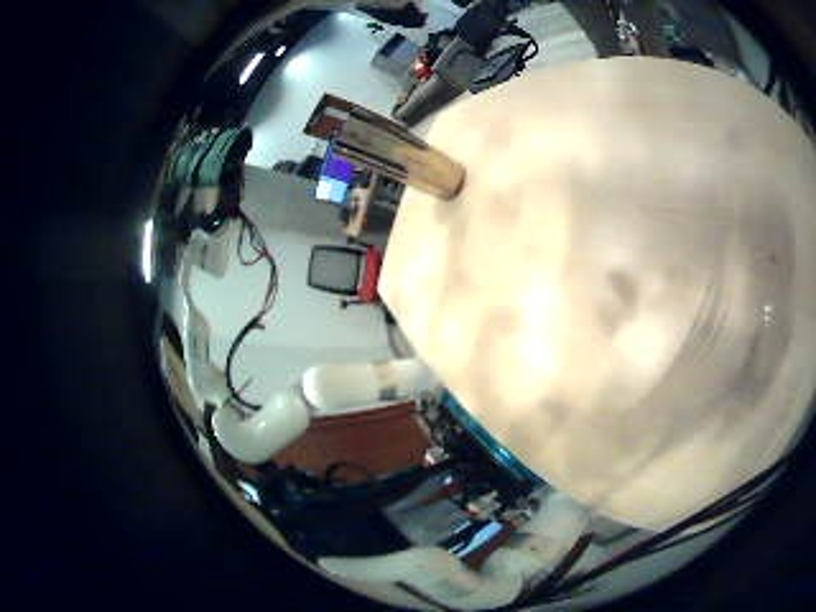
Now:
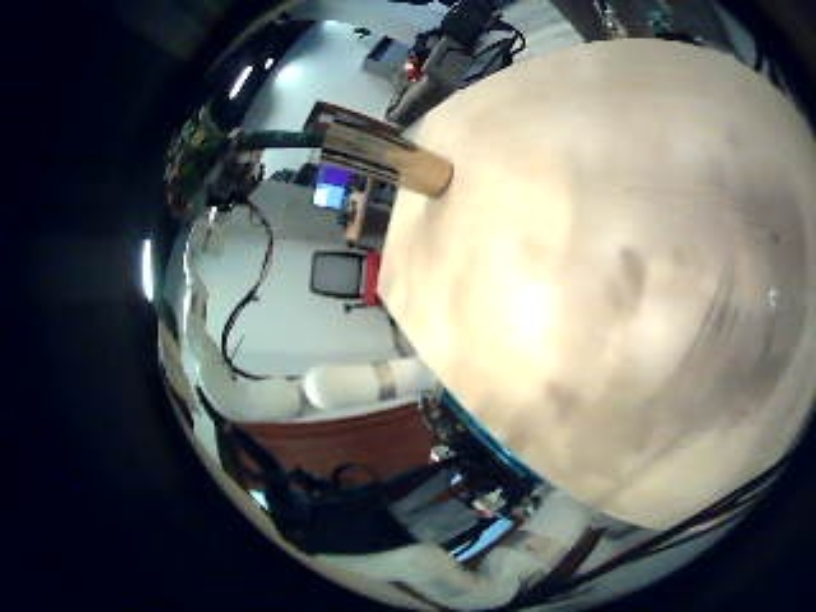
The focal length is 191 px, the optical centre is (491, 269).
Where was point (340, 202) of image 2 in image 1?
[342, 197]
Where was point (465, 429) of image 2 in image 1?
[462, 430]
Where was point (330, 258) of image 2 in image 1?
[328, 253]
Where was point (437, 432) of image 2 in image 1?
[434, 433]
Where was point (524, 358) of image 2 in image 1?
[523, 361]
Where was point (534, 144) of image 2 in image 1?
[543, 155]
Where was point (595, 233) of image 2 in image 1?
[598, 246]
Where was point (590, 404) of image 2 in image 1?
[587, 409]
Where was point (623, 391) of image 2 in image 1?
[617, 396]
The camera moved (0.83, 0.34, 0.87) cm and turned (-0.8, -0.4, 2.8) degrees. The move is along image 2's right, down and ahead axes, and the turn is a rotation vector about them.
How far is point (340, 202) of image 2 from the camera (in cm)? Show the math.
In image 1: (342, 197)
Lens distortion: too large to triangulate
Estimated depth ≈ 167.5 cm
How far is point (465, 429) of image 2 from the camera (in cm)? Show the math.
In image 1: (462, 430)
Lens distortion: too large to triangulate
Estimated depth ≈ 36.7 cm
